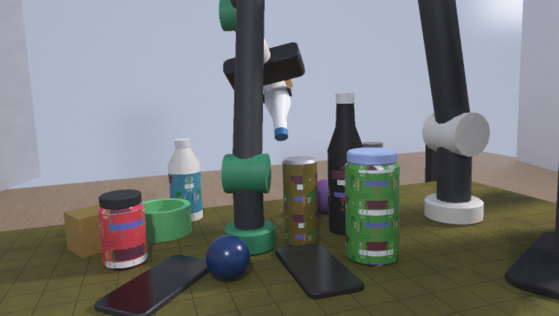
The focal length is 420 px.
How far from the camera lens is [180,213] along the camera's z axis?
2.275 feet

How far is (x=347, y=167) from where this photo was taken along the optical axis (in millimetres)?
563

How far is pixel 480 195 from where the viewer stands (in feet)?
2.97

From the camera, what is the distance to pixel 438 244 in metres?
0.64

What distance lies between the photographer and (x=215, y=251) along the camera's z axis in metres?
0.52

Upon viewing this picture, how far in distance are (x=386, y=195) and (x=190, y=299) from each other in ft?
0.90

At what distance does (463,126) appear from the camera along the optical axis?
0.69 metres

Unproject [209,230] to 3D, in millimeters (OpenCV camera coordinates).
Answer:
(-122, 127, 728)

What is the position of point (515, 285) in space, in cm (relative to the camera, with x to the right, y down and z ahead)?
(27.5, 14.9, 49.7)

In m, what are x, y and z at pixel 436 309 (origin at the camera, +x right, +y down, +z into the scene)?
(0.168, 0.163, 0.456)

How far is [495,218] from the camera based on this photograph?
0.75 m

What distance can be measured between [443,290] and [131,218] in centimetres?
40.7

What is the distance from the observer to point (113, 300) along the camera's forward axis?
0.48m

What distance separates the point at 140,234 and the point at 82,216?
0.11 m

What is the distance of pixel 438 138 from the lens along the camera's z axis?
726mm

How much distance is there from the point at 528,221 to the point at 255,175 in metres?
0.49
